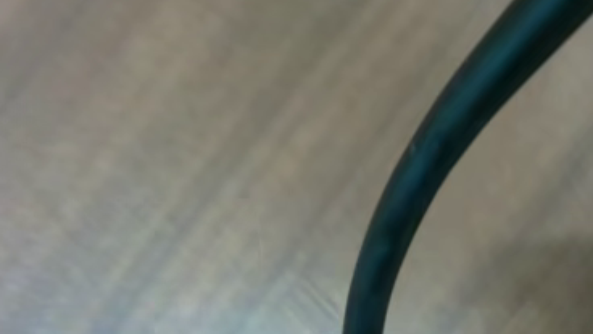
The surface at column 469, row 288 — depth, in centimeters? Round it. 15
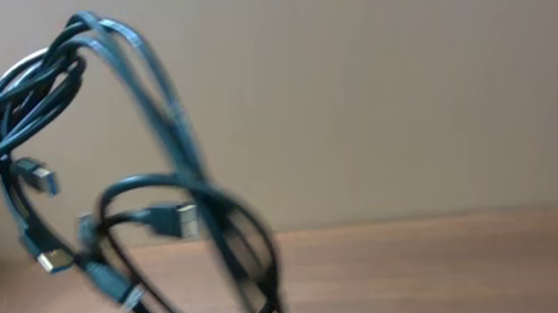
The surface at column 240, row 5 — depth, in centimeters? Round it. 68
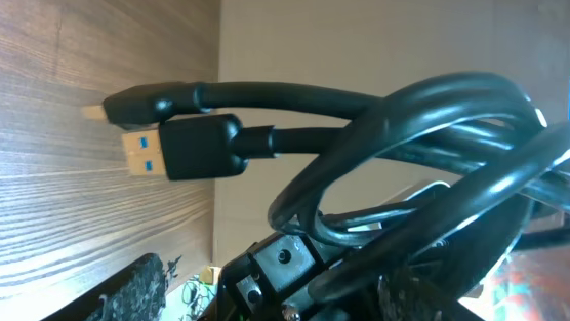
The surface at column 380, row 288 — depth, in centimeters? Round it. 10
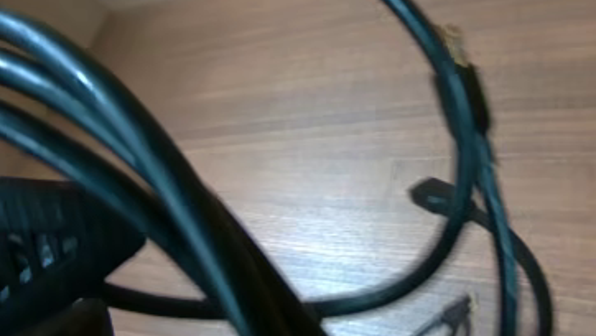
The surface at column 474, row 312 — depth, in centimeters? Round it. 39
